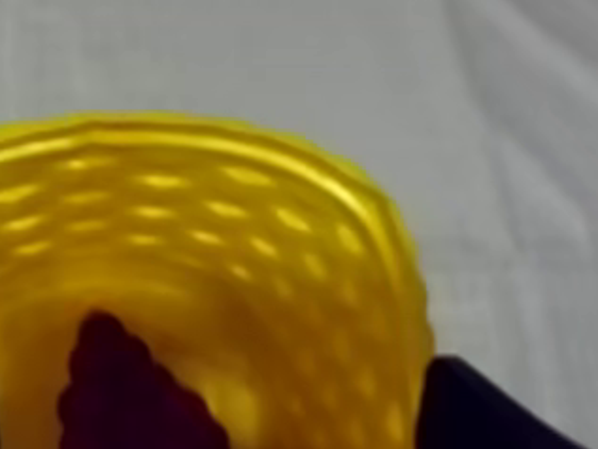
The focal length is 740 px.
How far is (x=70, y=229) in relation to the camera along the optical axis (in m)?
0.258

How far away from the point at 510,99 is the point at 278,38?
0.122 metres

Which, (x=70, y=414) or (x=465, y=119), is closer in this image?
(x=70, y=414)

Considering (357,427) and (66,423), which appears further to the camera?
(66,423)

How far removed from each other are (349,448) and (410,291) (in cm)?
6.4

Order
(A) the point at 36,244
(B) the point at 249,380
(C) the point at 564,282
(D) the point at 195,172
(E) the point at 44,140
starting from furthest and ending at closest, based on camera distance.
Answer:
1. (C) the point at 564,282
2. (B) the point at 249,380
3. (A) the point at 36,244
4. (D) the point at 195,172
5. (E) the point at 44,140

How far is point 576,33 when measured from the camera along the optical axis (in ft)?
1.277

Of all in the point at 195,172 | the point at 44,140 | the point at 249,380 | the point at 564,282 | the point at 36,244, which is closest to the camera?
the point at 44,140

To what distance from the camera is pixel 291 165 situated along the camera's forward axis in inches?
8.65

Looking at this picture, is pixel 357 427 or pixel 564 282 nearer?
pixel 357 427

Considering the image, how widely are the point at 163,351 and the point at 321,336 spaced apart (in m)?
0.068

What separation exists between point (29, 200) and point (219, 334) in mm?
98

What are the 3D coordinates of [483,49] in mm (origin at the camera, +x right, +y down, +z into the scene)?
(98, -91, 369)

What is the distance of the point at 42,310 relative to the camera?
276mm

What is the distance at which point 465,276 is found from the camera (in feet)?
1.066

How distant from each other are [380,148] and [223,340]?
11.5cm

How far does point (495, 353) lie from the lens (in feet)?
1.038

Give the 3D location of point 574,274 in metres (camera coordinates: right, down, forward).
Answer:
(0.134, 0.024, 0.338)

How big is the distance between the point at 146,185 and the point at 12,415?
0.354 feet

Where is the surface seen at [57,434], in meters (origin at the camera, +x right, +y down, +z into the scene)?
(-0.092, 0.081, 0.263)

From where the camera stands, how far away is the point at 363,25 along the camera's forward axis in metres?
0.357

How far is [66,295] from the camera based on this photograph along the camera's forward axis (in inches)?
11.03

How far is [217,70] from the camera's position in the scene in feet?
1.087
